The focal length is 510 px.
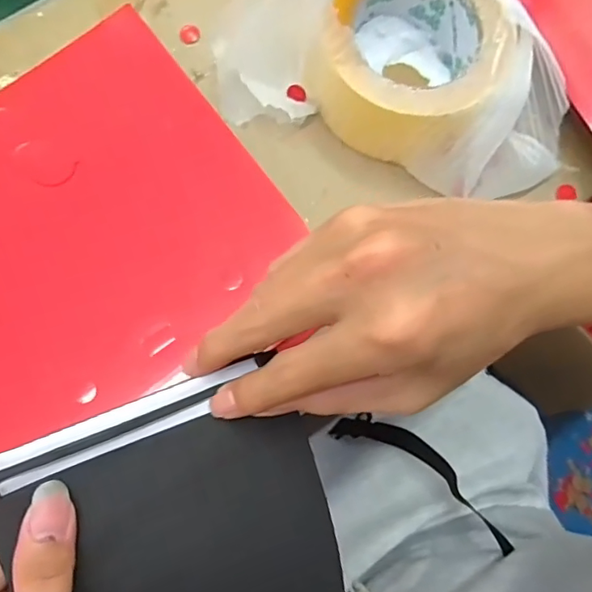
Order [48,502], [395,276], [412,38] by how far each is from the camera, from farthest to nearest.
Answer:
[412,38] → [48,502] → [395,276]

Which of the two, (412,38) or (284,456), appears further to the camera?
(412,38)

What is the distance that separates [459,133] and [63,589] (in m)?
0.30

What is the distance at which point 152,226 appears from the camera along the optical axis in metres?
0.33

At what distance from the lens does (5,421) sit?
0.29 metres

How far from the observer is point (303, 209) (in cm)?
34.4

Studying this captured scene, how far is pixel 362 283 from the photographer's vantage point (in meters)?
0.16

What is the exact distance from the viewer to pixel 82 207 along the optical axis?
0.32 m

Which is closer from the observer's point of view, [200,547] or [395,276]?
[395,276]

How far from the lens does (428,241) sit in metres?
0.16

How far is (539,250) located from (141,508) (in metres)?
0.18

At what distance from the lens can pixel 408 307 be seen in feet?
0.51

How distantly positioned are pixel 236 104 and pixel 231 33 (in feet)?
0.14

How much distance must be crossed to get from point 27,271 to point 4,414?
0.286 feet

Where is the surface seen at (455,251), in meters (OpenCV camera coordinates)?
(0.051, -0.014, 0.169)

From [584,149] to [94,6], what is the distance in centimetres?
34.9

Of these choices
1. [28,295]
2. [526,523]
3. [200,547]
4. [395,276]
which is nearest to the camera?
[395,276]

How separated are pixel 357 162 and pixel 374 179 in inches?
0.67

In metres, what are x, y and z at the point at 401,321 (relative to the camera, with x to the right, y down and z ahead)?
(0.031, 0.008, 0.153)

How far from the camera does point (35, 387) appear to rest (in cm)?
29.6

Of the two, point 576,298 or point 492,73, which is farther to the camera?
point 492,73

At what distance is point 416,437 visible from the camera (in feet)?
1.55

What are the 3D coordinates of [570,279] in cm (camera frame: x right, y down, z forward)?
(9.9, -0.6, 19.1)
